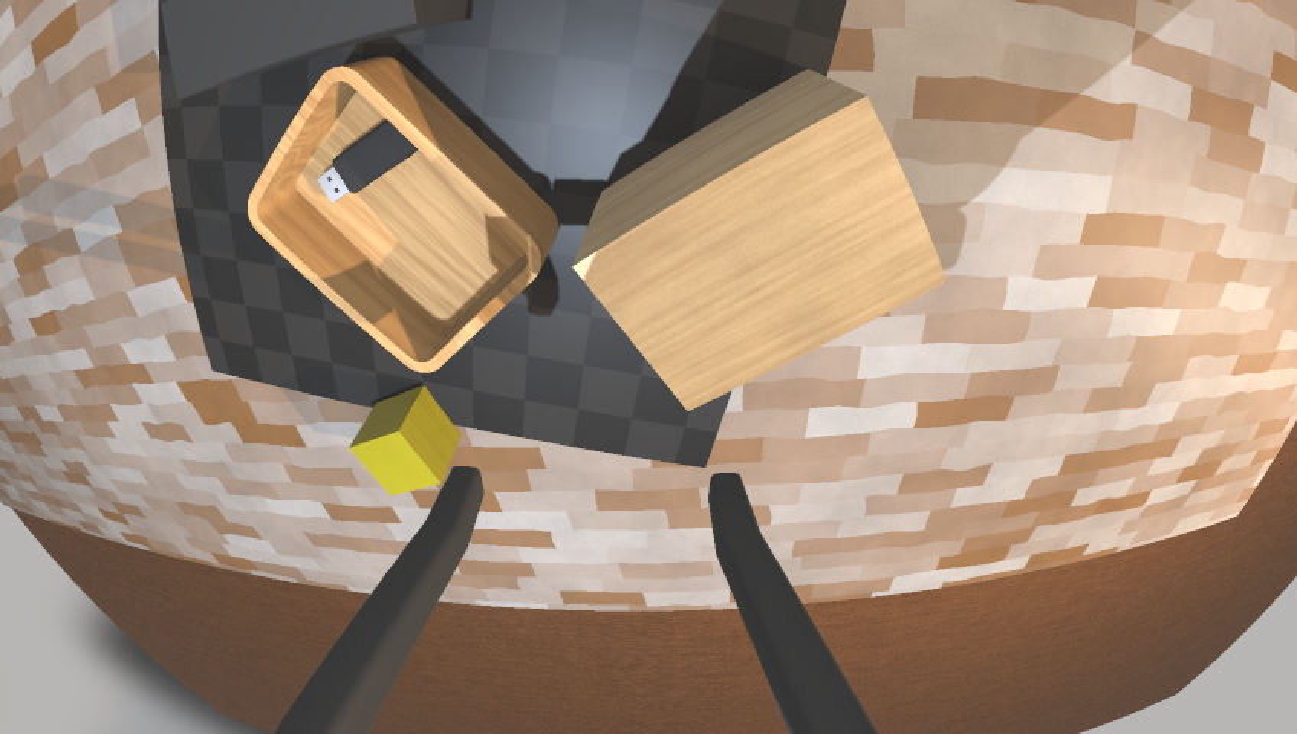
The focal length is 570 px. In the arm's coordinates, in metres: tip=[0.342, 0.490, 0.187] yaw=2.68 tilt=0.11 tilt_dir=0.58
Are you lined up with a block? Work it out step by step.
Block: at (759, 239)
Spot straight below the gripper: (620, 327)
Offset right in the picture ≈ 0.040 m
Offset up in the picture ≈ 0.068 m
Picture right, in the arm's axes = (cos(yaw), sin(yaw)) = (cos(2.68), sin(2.68)) = (-0.895, 0.445)
Picture up, in the arm's axes = (-sin(yaw), cos(yaw)) = (-0.445, -0.895)
Move = offset right · picture right + offset up · picture up = 0.040 · (-0.895, 0.445) + 0.068 · (-0.445, -0.895) = (-0.066, -0.043) m
New position = tip + move = (0.342, 0.490) + (-0.066, -0.043) = (0.276, 0.447) m
Distance to move = √((-0.066)² + (-0.043)²) = 0.079 m
Lined up (within 0.02 m)? 0.079 ≥ 0.02, so no
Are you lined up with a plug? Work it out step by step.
Plug: at (366, 161)
Spot straight below the gripper: (620, 327)
Offset right in the picture ≈ -0.093 m
Offset up in the picture ≈ 0.075 m
Picture right, in the arm's axes = (cos(yaw), sin(yaw)) = (cos(2.68), sin(2.68)) = (-0.895, 0.445)
Picture up, in the arm's axes = (-sin(yaw), cos(yaw)) = (-0.445, -0.895)
Move = offset right · picture right + offset up · picture up = -0.093 · (-0.895, 0.445) + 0.075 · (-0.445, -0.895) = (0.050, -0.109) m
New position = tip + move = (0.342, 0.490) + (0.050, -0.109) = (0.392, 0.381) m
Distance to move = √(0.050² + (-0.109)²) = 0.120 m
Lined up (within 0.02 m)? 0.120 ≥ 0.02, so no
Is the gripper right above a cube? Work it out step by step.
Cube: at (407, 442)
Spot straight below the gripper: (620, 327)
Offset right in the picture ≈ -0.090 m
Offset up in the picture ≈ -0.041 m
Picture right, in the arm's axes = (cos(yaw), sin(yaw)) = (cos(2.68), sin(2.68)) = (-0.895, 0.445)
Picture up, in the arm's axes = (-sin(yaw), cos(yaw)) = (-0.445, -0.895)
Move = offset right · picture right + offset up · picture up = -0.090 · (-0.895, 0.445) + (-0.041) · (-0.445, -0.895) = (0.099, -0.003) m
New position = tip + move = (0.342, 0.490) + (0.099, -0.003) = (0.441, 0.487) m
Distance to move = √(0.099² + (-0.003)²) = 0.099 m
Lined up (within 0.02 m)? 0.099 ≥ 0.02, so no
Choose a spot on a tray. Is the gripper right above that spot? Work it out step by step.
Tray: at (403, 219)
Spot straight below the gripper: (620, 327)
Offset right in the picture ≈ -0.086 m
Offset up in the picture ≈ 0.048 m
Picture right, in the arm's axes = (cos(yaw), sin(yaw)) = (cos(2.68), sin(2.68)) = (-0.895, 0.445)
Picture up, in the arm's axes = (-sin(yaw), cos(yaw)) = (-0.445, -0.895)
Move = offset right · picture right + offset up · picture up = -0.086 · (-0.895, 0.445) + 0.048 · (-0.445, -0.895) = (0.056, -0.081) m
New position = tip + move = (0.342, 0.490) + (0.056, -0.081) = (0.398, 0.409) m
Distance to move = √(0.056² + (-0.081)²) = 0.098 m
Lined up (within 0.02 m)? 0.098 ≥ 0.02, so no
